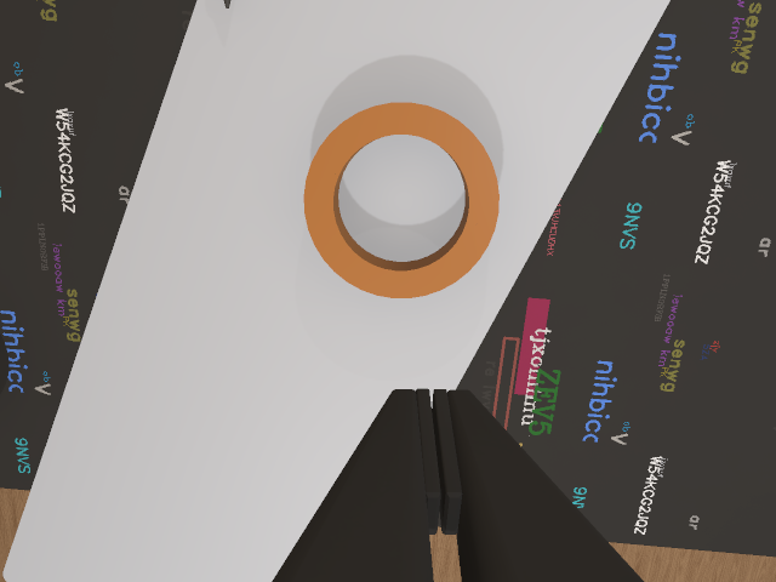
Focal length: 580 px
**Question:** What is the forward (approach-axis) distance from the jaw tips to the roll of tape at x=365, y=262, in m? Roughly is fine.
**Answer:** The roll of tape at x=365, y=262 is 0.22 m ahead.

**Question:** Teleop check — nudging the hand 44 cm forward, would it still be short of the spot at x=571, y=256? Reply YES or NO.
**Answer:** NO

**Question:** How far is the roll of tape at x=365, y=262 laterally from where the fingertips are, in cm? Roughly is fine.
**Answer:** Approximately 2 cm left.

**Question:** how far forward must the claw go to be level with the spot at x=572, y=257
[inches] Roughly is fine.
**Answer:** Around 9 in forward.

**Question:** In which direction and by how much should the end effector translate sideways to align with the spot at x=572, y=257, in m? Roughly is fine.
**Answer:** Roughly 0.11 m right for the spot at x=572, y=257.

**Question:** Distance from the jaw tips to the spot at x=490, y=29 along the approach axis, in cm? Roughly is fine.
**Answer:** Still 27 cm.

